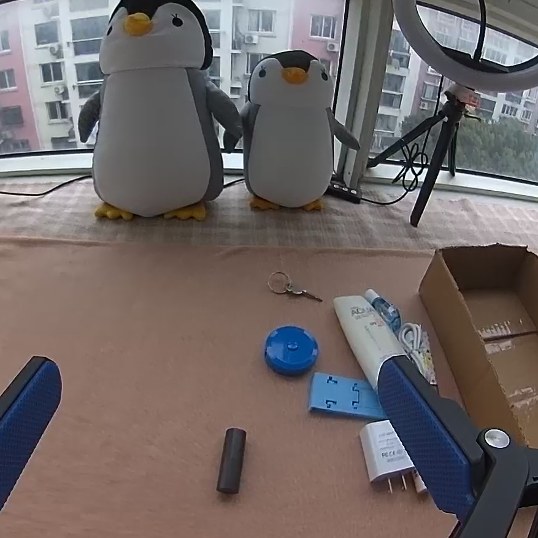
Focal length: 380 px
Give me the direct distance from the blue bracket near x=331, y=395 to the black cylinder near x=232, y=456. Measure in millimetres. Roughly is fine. 100mm
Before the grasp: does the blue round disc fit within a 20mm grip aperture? nope
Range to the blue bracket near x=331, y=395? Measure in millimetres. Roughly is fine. 293mm
